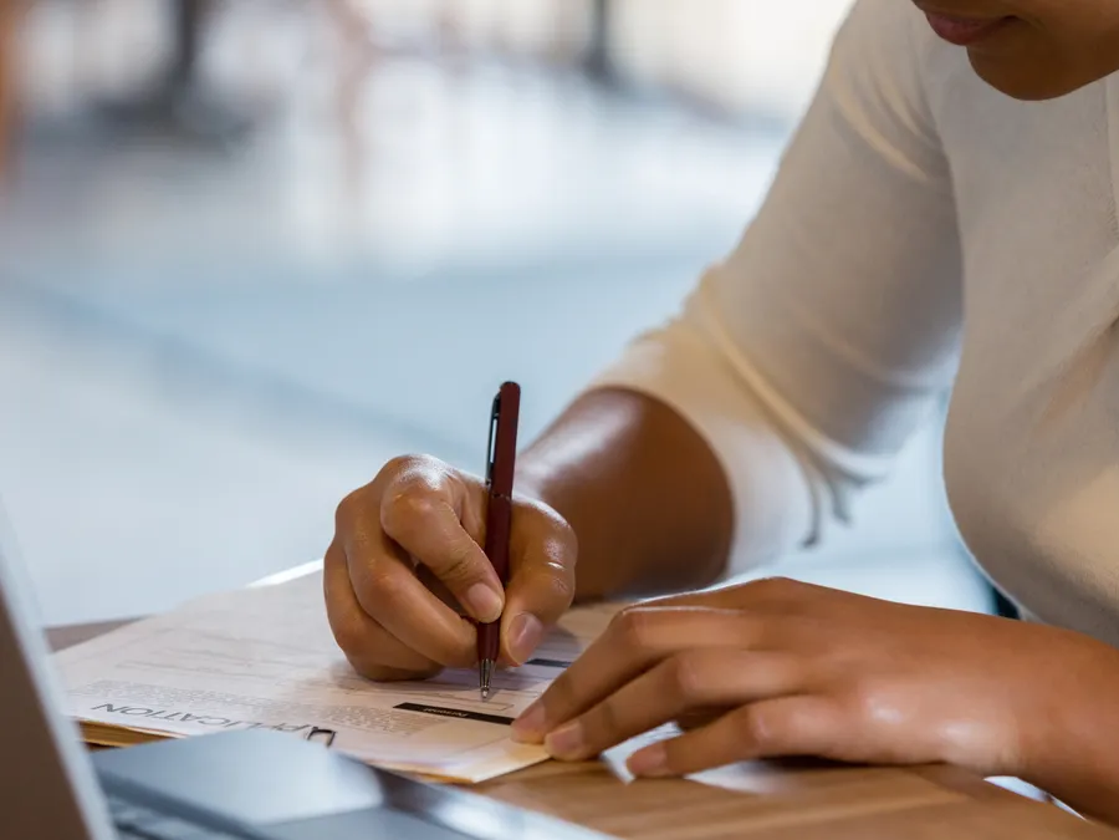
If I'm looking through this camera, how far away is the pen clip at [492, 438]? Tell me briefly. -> 111.0 cm.
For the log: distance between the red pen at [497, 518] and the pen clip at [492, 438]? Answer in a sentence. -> It comes to 3.3 cm.
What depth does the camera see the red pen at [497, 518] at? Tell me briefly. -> Around 110.9 cm.
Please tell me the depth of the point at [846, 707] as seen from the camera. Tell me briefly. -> Roughly 94.3 cm from the viewpoint.
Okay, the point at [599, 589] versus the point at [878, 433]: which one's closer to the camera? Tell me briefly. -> The point at [599, 589].
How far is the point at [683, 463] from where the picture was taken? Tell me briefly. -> Depth: 138.5 cm.
